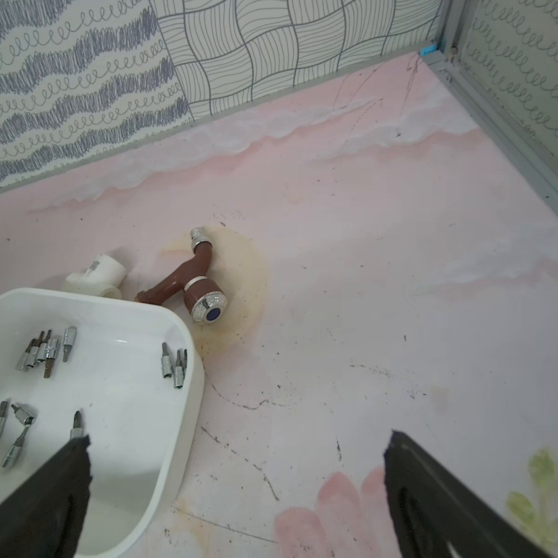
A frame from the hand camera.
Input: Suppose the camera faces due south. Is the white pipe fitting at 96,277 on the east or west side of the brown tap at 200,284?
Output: East.
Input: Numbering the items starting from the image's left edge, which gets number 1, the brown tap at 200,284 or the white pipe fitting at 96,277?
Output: The white pipe fitting.
